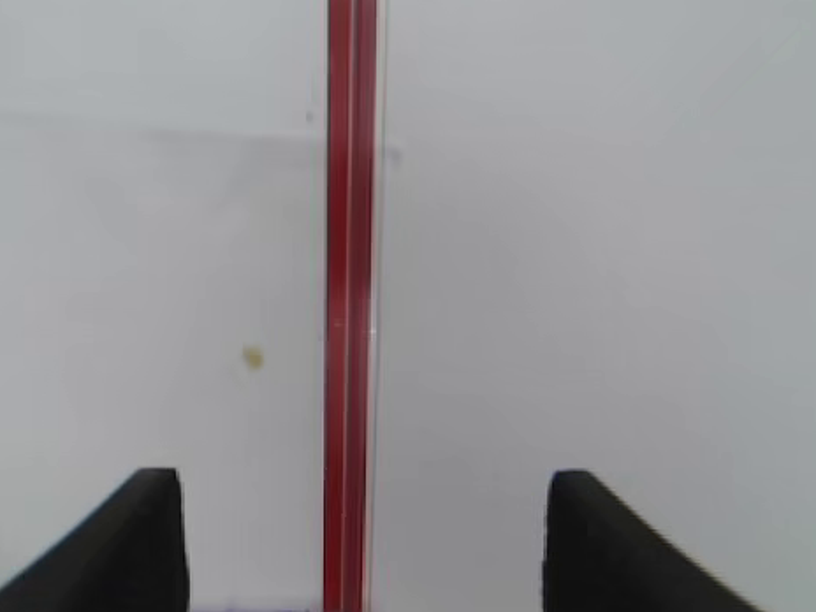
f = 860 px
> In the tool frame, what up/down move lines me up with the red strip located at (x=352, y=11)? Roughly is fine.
It's 6 cm up in the gripper's frame.
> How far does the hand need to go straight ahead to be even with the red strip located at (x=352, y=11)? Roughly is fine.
Something like 9 cm.
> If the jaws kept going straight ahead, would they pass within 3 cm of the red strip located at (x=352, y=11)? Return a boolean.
false
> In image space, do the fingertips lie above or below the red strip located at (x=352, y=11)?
In the picture, the fingertips are below the red strip located at (x=352, y=11).
